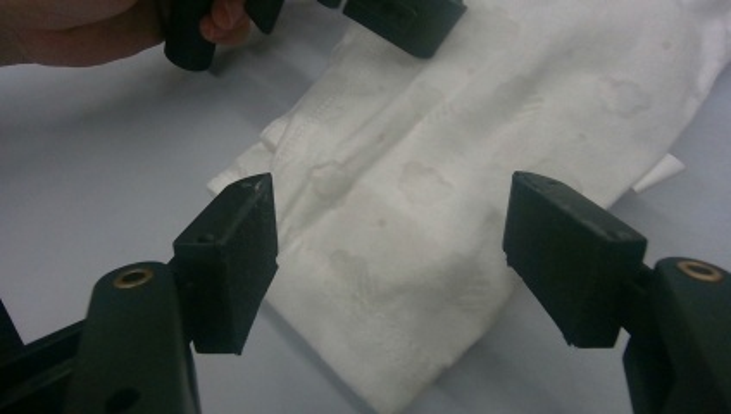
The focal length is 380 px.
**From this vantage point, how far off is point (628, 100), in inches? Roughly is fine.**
About 5in from the camera.

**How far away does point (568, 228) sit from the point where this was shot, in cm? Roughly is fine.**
7cm from the camera.

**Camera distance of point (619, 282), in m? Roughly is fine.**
The camera is 0.07m from point (619, 282).

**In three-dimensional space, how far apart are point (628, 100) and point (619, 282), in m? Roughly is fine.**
Best guess: 0.09m.

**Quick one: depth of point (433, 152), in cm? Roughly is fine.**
About 14cm from the camera.

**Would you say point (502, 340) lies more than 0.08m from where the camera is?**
yes

